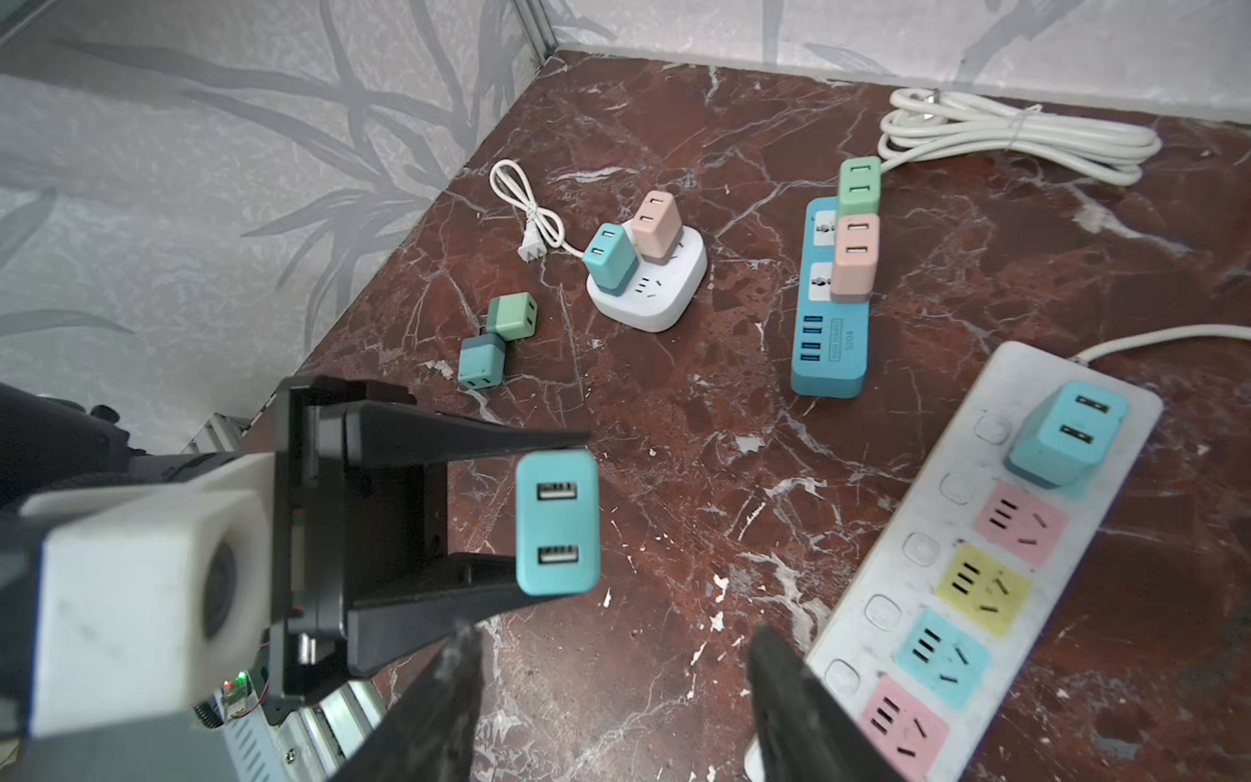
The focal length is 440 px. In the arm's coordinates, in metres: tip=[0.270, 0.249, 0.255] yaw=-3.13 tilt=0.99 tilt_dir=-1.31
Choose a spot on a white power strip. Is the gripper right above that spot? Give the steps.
White power strip: pixel (900, 582)
Spot straight below the gripper: (733, 639)
Gap right in the image ~ 0.103 m
Gap up in the image ~ 0.027 m
Image right, in the arm's axes = (cos(yaw), sin(yaw)) = (cos(-3.13), sin(-3.13)) = (-1.000, -0.012)
Image up, in the arm's axes = (-sin(yaw), cos(yaw)) = (0.012, -1.000)
Move = gap right * image right + gap up * image up = 0.103 * (-1.000, -0.012) + 0.027 * (0.012, -1.000) = (-0.103, -0.028) m
New position = tip + move = (0.270, 0.249) + (-0.103, -0.028) = (0.167, 0.221) m
Distance to move = sqrt((-0.103)**2 + (-0.028)**2) = 0.107 m
Lined up (within 0.02 m)? 0.107 >= 0.02, so no
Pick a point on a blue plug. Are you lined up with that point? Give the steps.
Blue plug: pixel (1066, 434)
Spot straight below the gripper: (733, 639)
Gap right in the image ~ 0.183 m
Gap up in the image ~ 0.085 m
Image right, in the arm's axes = (cos(yaw), sin(yaw)) = (cos(-3.13), sin(-3.13)) = (-1.000, -0.012)
Image up, in the arm's axes = (-sin(yaw), cos(yaw)) = (0.012, -1.000)
Move = gap right * image right + gap up * image up = 0.183 * (-1.000, -0.012) + 0.085 * (0.012, -1.000) = (-0.182, -0.087) m
New position = tip + move = (0.270, 0.249) + (-0.182, -0.087) = (0.088, 0.162) m
Distance to move = sqrt((-0.182)**2 + (-0.087)**2) = 0.202 m
Lined up (within 0.02 m)? 0.202 >= 0.02, so no
